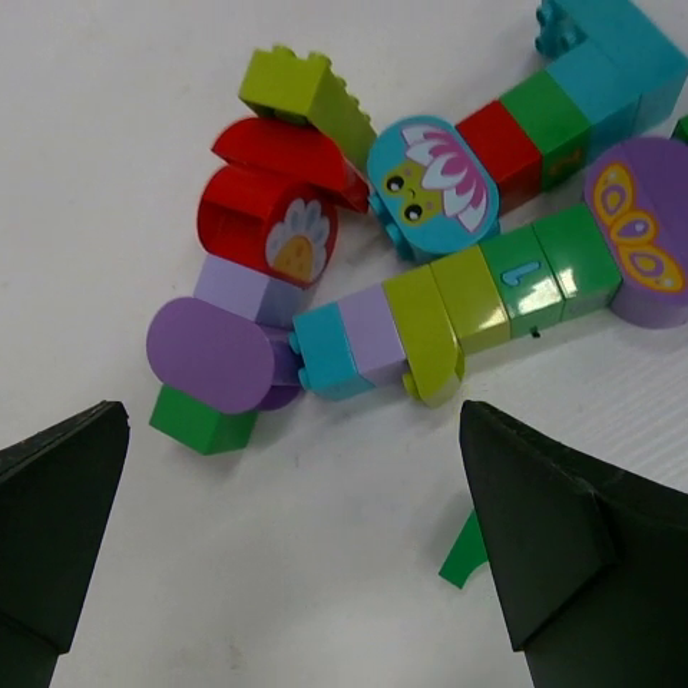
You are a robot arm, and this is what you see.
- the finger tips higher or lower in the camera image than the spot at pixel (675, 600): higher
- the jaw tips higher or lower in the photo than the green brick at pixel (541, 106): lower
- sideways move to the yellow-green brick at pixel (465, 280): right: 62 millimetres
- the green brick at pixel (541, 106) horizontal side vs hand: right
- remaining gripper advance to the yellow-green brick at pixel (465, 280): 67 millimetres
